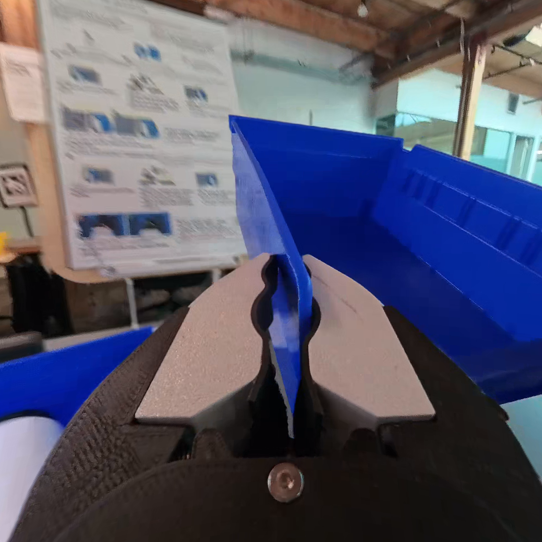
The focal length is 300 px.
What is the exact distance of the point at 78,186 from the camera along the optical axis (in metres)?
0.45

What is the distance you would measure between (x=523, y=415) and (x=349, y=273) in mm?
315

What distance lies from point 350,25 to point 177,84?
16.977 feet

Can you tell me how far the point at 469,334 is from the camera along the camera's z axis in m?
0.21

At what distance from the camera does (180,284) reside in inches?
74.80

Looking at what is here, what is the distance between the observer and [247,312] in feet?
0.30

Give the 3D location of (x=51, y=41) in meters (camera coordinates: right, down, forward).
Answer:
(-0.306, -0.322, 0.451)

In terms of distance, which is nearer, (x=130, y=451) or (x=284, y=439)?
(x=130, y=451)

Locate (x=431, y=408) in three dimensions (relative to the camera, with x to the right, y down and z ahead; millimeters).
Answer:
(36, 30, 62)

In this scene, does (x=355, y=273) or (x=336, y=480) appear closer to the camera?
(x=336, y=480)

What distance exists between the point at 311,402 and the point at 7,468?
0.30 metres

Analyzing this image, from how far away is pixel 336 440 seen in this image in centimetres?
7.1

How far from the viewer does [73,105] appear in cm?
45.0

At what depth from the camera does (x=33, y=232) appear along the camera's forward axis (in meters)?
2.42

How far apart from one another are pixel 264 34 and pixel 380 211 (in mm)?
5095

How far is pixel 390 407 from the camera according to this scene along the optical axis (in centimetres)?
6.2

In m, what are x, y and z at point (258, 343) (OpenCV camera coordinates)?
(-0.003, 0.020, 0.081)

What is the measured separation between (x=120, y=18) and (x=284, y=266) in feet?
1.96

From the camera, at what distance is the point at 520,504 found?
0.150 ft

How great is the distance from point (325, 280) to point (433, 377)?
0.05 metres
